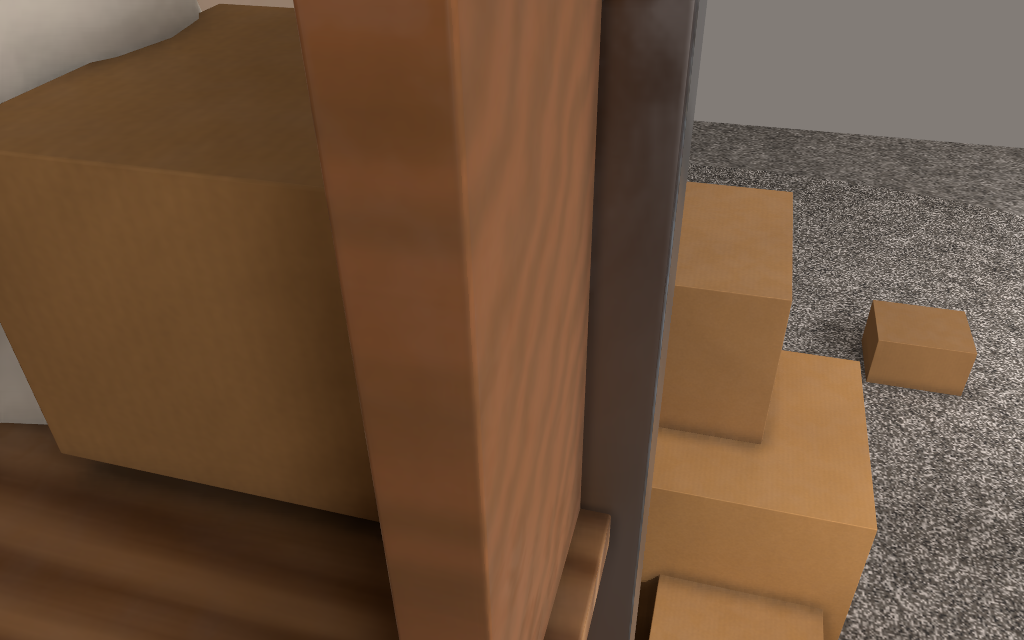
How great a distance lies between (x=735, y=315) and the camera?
1615mm

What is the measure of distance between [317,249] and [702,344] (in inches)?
54.50

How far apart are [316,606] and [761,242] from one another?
1.473 meters

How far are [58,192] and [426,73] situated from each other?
30.2 centimetres

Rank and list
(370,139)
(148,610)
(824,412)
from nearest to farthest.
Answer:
(370,139)
(148,610)
(824,412)

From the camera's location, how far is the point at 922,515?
7.594ft

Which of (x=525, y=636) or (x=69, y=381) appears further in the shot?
(x=69, y=381)

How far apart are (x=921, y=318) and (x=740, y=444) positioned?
1.383 metres

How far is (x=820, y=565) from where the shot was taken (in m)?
1.679

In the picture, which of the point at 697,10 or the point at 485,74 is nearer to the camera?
the point at 485,74

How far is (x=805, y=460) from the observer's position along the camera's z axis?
5.708 ft

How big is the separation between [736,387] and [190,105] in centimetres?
144.4

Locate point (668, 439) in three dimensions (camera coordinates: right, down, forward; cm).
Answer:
(34.6, 26.4, 180.0)

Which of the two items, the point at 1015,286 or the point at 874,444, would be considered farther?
the point at 1015,286

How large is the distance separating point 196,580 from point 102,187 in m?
0.234

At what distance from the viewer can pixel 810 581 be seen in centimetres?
171.3

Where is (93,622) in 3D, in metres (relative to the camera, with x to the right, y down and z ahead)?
(-0.236, 0.170, 0.458)

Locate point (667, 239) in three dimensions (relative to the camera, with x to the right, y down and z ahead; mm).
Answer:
(76, -39, 395)

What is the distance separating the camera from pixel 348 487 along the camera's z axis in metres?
0.476

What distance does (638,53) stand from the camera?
0.349 meters

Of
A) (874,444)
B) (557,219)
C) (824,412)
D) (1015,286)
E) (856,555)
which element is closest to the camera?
(557,219)

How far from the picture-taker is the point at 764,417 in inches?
68.37

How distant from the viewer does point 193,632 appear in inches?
17.78
